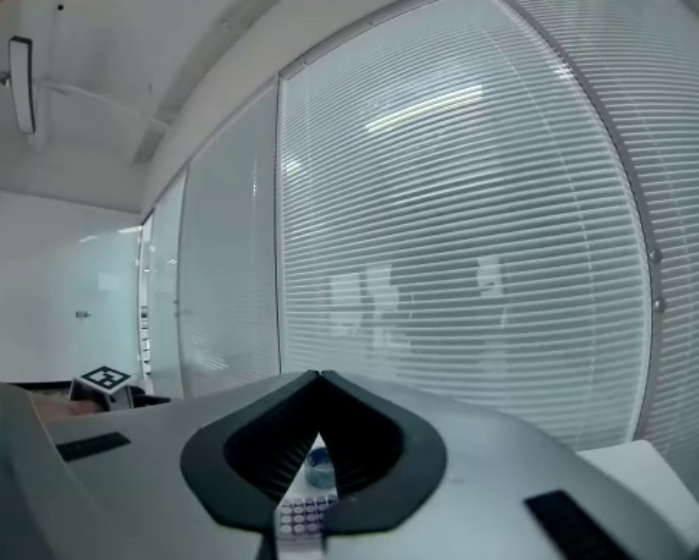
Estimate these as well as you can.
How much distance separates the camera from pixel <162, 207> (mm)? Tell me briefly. From the viewpoint of this photo, pixel <162, 207> is 1519 mm away.
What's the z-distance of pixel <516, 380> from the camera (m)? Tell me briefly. Pixel <516, 380> has a depth from the camera of 0.405 m.
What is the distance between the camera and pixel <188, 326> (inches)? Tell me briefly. Pixel <188, 326> is at a depth of 44.3 in.
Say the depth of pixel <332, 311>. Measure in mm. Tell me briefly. Pixel <332, 311> is at a depth of 627 mm.
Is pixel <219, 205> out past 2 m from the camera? No
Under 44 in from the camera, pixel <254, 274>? Yes
